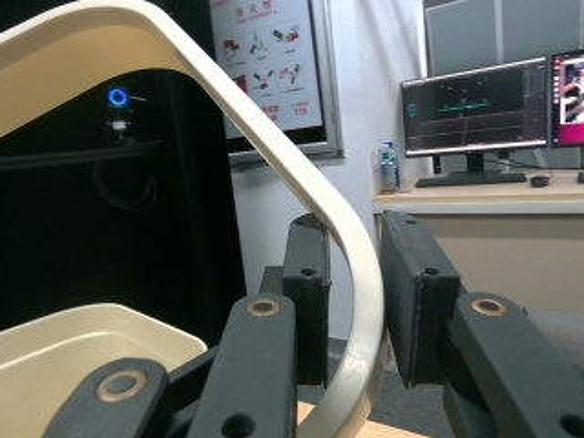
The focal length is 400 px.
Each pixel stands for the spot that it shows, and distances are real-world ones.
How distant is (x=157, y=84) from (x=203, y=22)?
12.43 inches

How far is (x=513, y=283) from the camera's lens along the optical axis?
1.341 metres

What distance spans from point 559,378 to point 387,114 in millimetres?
1732

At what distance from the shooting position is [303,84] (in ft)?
5.169

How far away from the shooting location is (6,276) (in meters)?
1.324

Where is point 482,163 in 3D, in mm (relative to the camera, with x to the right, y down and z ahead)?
(863, -252, 1730)

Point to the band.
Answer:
(365, 272)

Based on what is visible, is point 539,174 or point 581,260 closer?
point 581,260

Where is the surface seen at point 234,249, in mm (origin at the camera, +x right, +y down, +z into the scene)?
(-244, 130, 1735)

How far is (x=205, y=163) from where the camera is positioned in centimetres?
167.5

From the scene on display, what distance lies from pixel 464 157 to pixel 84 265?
1.757 meters

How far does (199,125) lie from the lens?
5.381 ft

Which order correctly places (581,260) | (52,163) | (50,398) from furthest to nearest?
1. (52,163)
2. (581,260)
3. (50,398)

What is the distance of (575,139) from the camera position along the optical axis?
1418 millimetres

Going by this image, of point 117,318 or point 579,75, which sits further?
point 579,75

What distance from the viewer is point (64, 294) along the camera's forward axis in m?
1.473

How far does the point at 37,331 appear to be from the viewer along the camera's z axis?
0.975 ft

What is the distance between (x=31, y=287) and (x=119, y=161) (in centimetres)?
54.0
